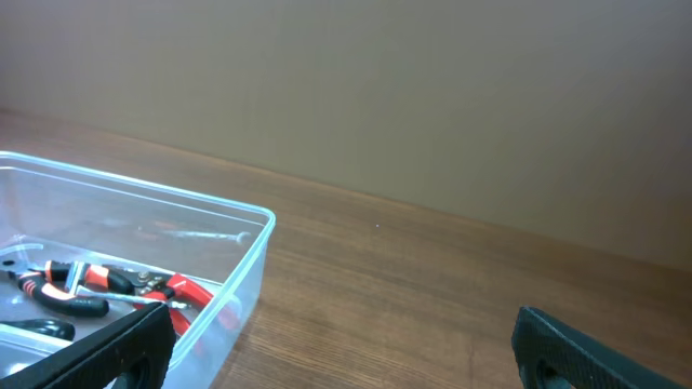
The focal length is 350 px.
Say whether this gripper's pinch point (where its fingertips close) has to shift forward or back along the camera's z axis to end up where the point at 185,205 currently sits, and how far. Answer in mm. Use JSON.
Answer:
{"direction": "forward", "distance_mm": 253}

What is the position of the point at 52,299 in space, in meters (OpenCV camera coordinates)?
(-0.255, 0.094, 0.306)

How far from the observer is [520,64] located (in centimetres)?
51.3

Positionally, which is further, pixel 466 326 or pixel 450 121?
pixel 450 121

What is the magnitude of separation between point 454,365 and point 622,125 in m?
0.446

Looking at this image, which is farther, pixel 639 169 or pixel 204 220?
pixel 639 169

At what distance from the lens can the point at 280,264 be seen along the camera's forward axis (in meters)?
0.425

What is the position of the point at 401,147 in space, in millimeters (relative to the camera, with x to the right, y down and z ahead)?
(101, -79, 605)

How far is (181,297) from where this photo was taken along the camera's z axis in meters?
0.336

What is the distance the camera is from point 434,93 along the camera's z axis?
558 mm

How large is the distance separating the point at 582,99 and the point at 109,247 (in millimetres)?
659

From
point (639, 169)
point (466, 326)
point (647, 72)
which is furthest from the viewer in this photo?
point (639, 169)

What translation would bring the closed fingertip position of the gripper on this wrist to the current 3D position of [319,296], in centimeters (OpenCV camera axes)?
(-2.5, 7.8, 28.9)

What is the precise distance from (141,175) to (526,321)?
625 millimetres

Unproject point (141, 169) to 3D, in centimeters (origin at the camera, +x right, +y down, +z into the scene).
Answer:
(-34.8, -4.2, 60.2)

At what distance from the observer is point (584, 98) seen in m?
0.512

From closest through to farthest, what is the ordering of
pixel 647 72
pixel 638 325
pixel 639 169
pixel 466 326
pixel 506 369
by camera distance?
pixel 506 369 < pixel 466 326 < pixel 638 325 < pixel 647 72 < pixel 639 169

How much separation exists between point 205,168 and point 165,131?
0.142 metres

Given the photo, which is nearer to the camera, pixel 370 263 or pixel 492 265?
pixel 370 263

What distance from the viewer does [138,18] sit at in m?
0.622

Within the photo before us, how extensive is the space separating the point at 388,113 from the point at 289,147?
19.5cm

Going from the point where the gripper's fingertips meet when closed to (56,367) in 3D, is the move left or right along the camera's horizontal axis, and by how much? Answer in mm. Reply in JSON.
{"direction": "left", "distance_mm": 49}

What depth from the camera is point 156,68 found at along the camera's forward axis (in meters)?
0.653

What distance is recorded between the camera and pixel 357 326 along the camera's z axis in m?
0.353

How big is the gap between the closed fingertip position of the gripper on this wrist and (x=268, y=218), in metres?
0.242

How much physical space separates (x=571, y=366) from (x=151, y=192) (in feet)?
1.207

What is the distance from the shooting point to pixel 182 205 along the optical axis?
34.9 cm
